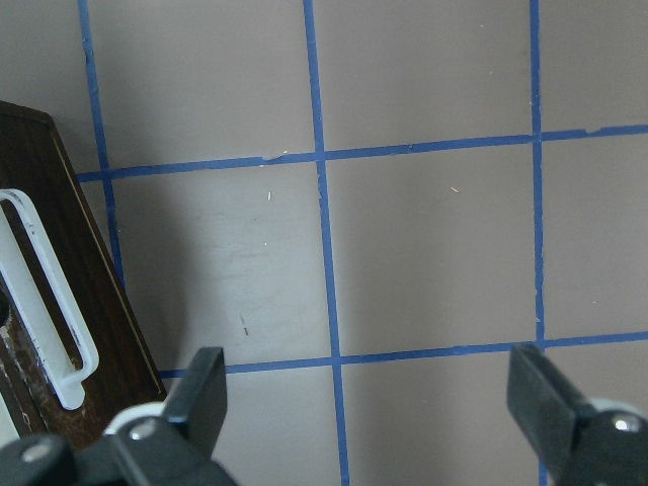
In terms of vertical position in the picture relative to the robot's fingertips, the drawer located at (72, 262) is further up.
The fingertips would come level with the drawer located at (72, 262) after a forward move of 292 mm.
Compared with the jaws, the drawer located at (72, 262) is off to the left.
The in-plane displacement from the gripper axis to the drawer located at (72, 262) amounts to 271 mm to the left and 44 mm down.
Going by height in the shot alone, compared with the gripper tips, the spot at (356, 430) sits lower.
